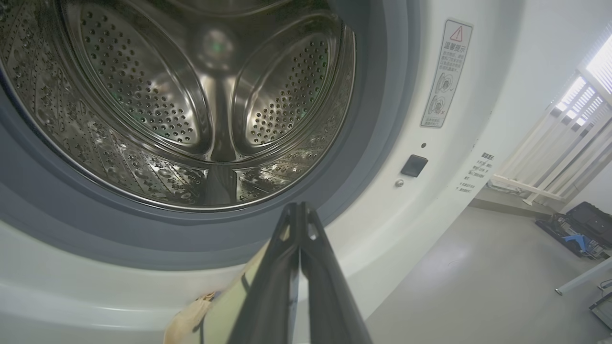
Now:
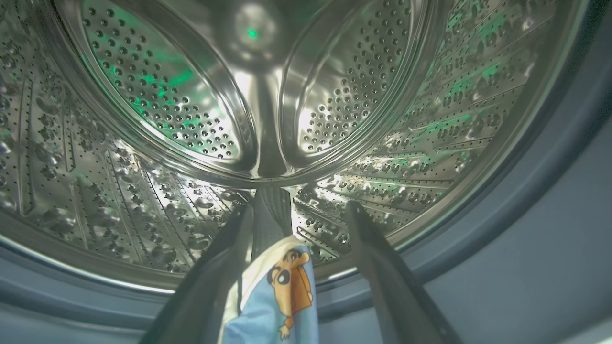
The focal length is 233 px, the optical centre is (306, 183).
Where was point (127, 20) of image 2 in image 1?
[117, 25]
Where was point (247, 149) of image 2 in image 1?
[204, 137]
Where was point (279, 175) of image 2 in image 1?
[229, 160]
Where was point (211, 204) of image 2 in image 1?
[170, 175]
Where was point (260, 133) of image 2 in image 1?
[215, 125]
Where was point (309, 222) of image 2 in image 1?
[249, 193]
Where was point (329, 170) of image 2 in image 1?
[270, 159]
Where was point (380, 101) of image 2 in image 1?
[308, 110]
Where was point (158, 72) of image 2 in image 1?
[136, 67]
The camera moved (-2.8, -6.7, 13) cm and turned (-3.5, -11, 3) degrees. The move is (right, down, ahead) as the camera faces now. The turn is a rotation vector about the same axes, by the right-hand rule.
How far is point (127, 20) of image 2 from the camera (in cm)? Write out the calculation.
In image 1: (117, 25)
Lens distortion: too large to triangulate
Depth by eye ≈ 29.0 cm
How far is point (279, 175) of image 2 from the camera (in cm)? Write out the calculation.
In image 1: (229, 160)
Lens distortion: small
Corrected for the turn = (229, 160) rotated by (3.5, 11, -3) degrees = (274, 150)
Parallax in y = 150 - 175 = -25 px
Pixels from centre = 150 - 183 = -33 px
Depth = (focal length · move down - pixels from centre · move ahead) / parallax = (233 · (-6.7) - (-33) · 13) / (-25) = (-1561.1 - (-429)) / (-25) = -1132.1 / (-25) = 45.3 cm
